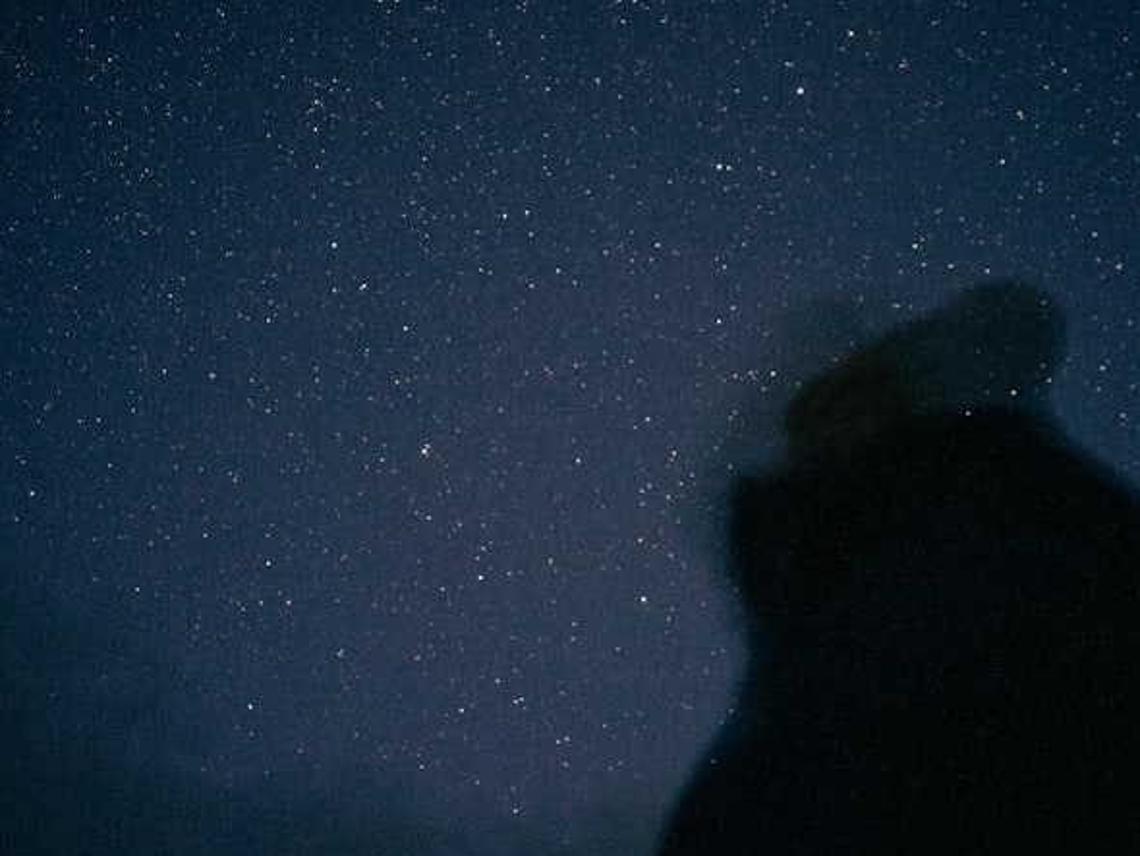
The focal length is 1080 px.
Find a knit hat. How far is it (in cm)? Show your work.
Location: (936, 368)
Endpoints: (787, 426), (1063, 317)
Apparent size = √((1063 - 787)² + (426 - 317)²) = 297 px
Actual size ≈ 23.0 cm
Depth = focal length · actual size / apparent size = 1080 · 23.0 / 297 = 83.6 cm
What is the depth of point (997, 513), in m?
0.831
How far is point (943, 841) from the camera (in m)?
0.882
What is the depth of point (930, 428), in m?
0.844
